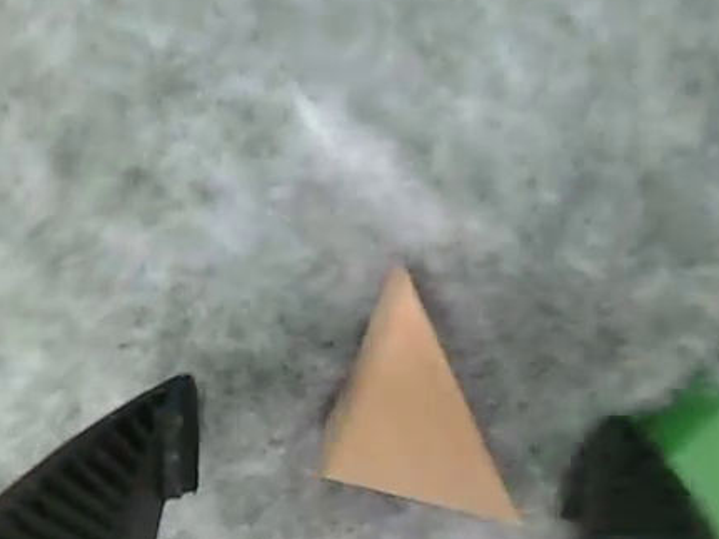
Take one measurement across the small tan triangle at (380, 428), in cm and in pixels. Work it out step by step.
True span ≈ 2.4 cm
Endpoints: (322, 455), (462, 392)
Span in pixels = √((462 − 322)² + (455 − 392)²) = 154 px
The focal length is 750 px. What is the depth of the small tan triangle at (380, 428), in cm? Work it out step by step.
Depth = focal length × true span / span in pixels = 750 × 2.4 / 154 = 11.7 cm
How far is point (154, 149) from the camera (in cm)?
10.5
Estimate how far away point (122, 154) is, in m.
0.105
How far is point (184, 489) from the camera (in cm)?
11.4
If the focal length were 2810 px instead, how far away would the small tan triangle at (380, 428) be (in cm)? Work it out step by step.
Depth = focal length × true span / span in pixels = 2810 × 2.4 / 154 = 43.8 cm
